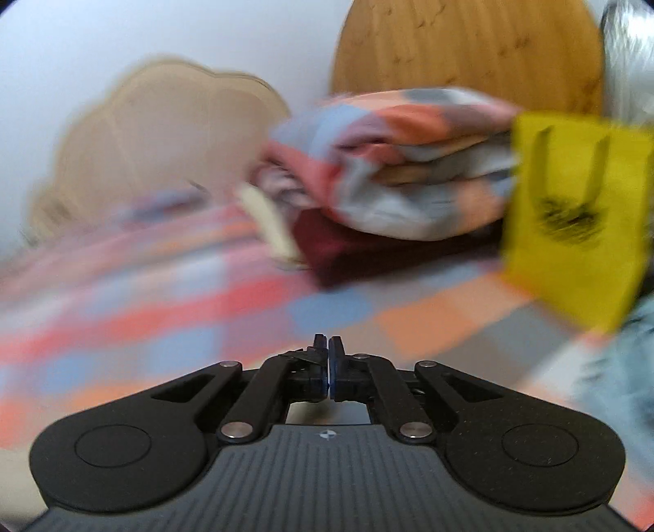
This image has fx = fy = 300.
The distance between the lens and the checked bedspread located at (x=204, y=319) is 16.6 in.
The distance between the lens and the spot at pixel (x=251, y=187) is 37.8 in.
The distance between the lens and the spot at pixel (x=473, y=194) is 18.1 in.
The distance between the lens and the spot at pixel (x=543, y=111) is 16.9 in.
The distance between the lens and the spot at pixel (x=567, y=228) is 11.8 in.
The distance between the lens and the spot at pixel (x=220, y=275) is 21.9 in.
